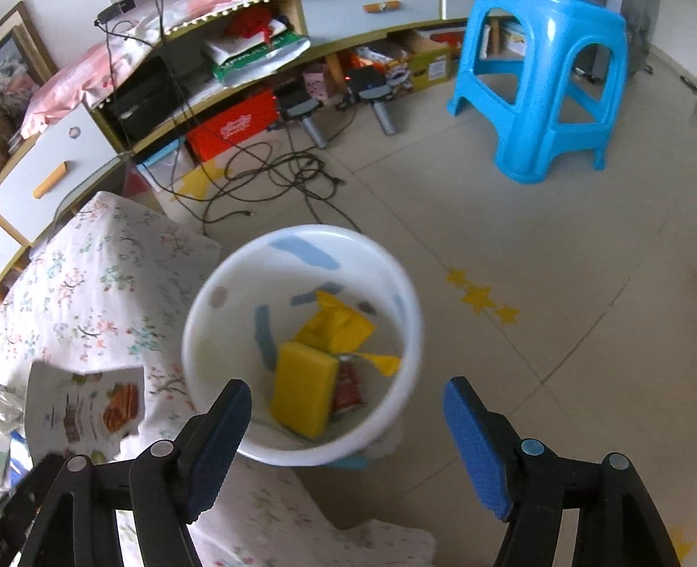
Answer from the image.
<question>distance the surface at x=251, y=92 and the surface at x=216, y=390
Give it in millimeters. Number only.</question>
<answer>808</answer>
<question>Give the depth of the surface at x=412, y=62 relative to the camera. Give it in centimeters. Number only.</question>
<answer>75.6</answer>
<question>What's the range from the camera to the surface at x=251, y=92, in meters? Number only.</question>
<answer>0.703</answer>
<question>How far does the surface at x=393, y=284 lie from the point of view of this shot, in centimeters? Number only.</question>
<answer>22.4</answer>
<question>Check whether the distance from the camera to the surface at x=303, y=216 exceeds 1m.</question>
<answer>No.</answer>
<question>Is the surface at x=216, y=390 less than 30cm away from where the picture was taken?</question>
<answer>Yes.</answer>
